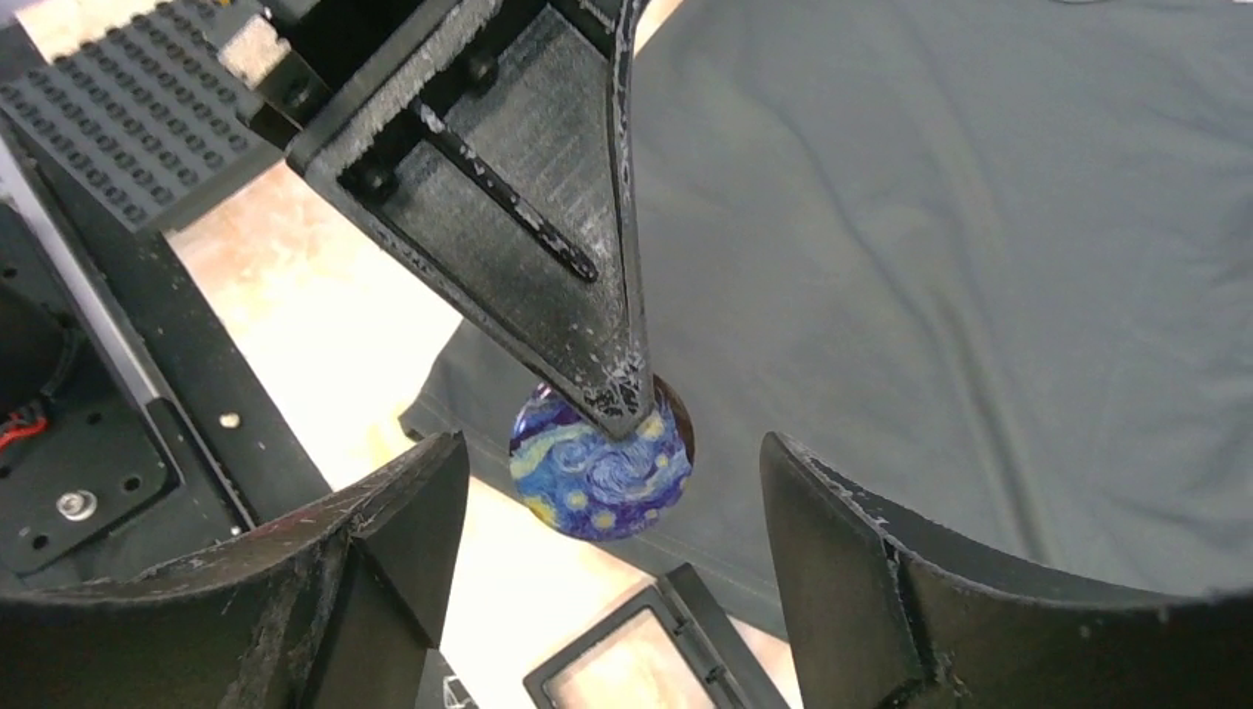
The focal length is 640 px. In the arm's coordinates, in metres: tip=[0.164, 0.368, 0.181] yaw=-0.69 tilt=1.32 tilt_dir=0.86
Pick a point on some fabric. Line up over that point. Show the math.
Fabric: pixel (946, 173)
Spot straight below the gripper: (610, 446)
Gap right in the image ≈ 0.217 m
Gap up in the image ≈ 0.232 m
Image right, in the arm's axes = (cos(yaw), sin(yaw)) = (cos(-0.69), sin(-0.69)) = (0.771, -0.637)
Image up, in the arm's axes = (-sin(yaw), cos(yaw)) = (0.637, 0.771)
Move = gap right × image right + gap up × image up = 0.217 × (0.771, -0.637) + 0.232 × (0.637, 0.771) = (0.315, 0.041) m
New position = tip + move = (0.164, 0.368) + (0.315, 0.041) = (0.479, 0.409) m
Distance to move = √(0.315² + 0.041²) = 0.318 m
Lined up already (within 0.02 m)? 0.318 ≥ 0.02, so no
